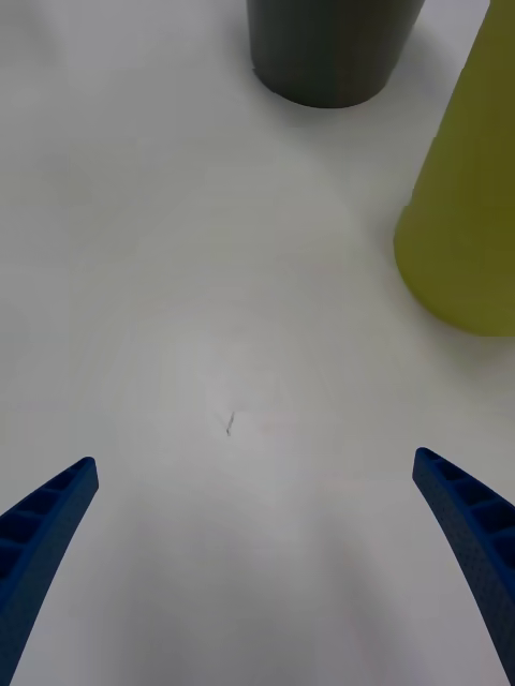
Between the spot at pixel 453,147 and the spot at pixel 92,174, the one closer to the camera is the spot at pixel 453,147.
The spot at pixel 343,353 and the spot at pixel 329,191 sit about 161 millimeters from each other.
Comparing the spot at pixel 128,638 with the spot at pixel 329,191, the object at greater depth is the spot at pixel 329,191.
The depth of the spot at pixel 343,353 is 334 millimeters.
In camera coordinates, the spot at pixel 227,164 has a depth of 398 millimeters.
The segment joining the spot at pixel 92,174 and the spot at pixel 227,164 has a length of 125 millimeters.
